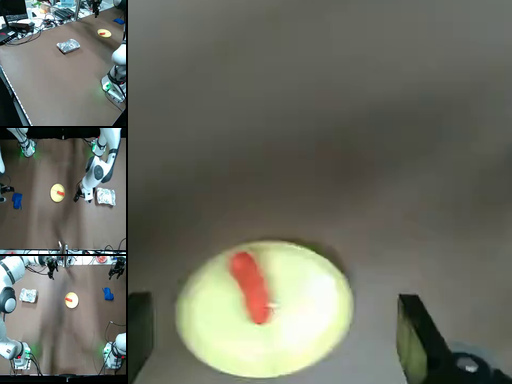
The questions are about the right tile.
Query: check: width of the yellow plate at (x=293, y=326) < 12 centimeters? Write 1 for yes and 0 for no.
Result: 0
